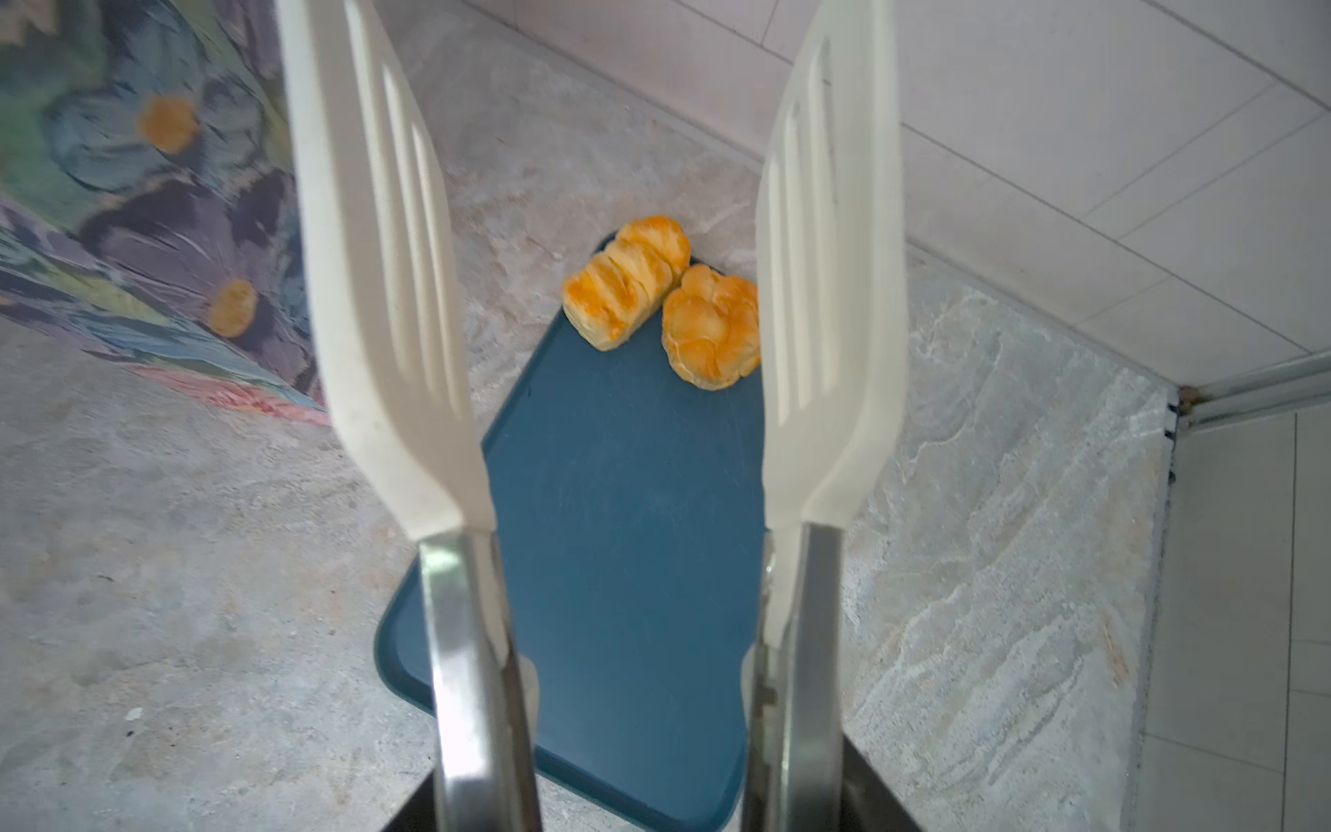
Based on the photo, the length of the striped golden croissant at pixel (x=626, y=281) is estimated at 0.112 m.
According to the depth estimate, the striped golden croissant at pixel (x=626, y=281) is 0.358 m from the camera.
